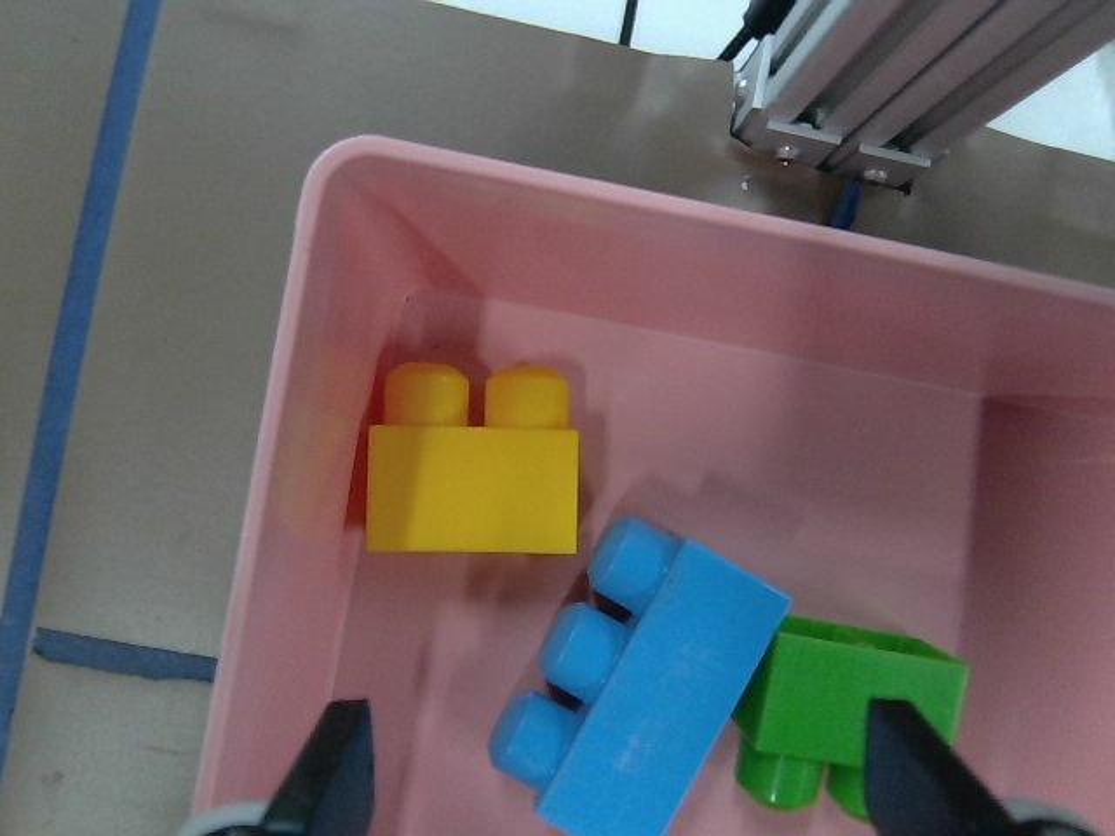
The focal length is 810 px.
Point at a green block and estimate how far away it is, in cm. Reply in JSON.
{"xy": [804, 706], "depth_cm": 24.6}
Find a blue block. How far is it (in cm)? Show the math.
Pixel: (659, 678)
Endpoints: (548, 640), (716, 736)
Size in pixels = √((716 - 548)² + (736 - 640)²) = 193 px
Physical size ≈ 5.8 cm
Distance from the camera = focal length × physical size / size in pixels = 810 × 5.8 / 193 = 24.3 cm
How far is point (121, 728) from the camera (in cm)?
26.8
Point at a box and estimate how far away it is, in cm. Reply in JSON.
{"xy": [873, 418], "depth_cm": 28.8}
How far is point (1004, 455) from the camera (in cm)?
29.2
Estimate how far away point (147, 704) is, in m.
0.268
